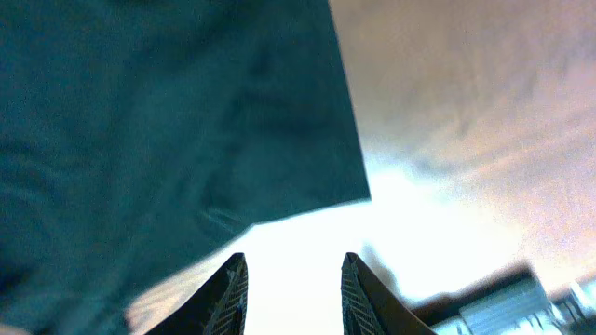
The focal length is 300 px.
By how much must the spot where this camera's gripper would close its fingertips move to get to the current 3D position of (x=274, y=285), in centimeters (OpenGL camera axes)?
(-2.7, -12.2, -30.3)

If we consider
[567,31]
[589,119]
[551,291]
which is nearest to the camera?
[567,31]

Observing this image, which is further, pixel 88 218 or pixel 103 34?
pixel 88 218

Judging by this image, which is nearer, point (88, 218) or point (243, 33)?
point (243, 33)

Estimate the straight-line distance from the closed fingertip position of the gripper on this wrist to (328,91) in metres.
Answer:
0.248

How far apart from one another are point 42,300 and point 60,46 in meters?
0.340

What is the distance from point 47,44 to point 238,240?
11.45 inches

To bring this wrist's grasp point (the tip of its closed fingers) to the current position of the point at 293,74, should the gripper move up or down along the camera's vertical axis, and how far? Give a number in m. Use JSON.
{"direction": "up", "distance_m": 0.128}

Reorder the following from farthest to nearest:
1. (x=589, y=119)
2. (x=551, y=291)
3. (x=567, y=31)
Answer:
1. (x=551, y=291)
2. (x=589, y=119)
3. (x=567, y=31)

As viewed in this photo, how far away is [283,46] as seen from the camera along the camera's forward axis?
29.9 cm

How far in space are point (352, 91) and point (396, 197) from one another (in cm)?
13.4

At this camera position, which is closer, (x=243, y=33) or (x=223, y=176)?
(x=243, y=33)

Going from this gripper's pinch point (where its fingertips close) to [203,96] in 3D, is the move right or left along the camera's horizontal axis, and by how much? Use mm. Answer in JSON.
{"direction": "left", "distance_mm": 96}

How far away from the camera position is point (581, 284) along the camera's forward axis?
38.9cm

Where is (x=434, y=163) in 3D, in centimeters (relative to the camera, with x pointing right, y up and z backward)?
(15.6, 0.3, -33.7)

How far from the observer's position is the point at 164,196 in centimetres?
35.5

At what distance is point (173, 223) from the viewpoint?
36.6cm

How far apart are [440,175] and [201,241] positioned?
295 millimetres

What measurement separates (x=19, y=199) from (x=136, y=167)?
158 mm

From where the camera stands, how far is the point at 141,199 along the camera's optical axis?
0.357 metres

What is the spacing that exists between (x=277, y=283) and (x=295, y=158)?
0.175 metres

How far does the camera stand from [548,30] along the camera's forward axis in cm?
28.9

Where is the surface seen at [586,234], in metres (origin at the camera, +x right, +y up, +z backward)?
(0.353, -0.082, -0.364)

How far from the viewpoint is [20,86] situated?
31.7 cm

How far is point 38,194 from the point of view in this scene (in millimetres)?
358

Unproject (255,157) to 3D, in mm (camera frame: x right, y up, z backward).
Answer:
(-44, 9, -338)

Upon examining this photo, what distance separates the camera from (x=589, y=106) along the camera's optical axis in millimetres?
313
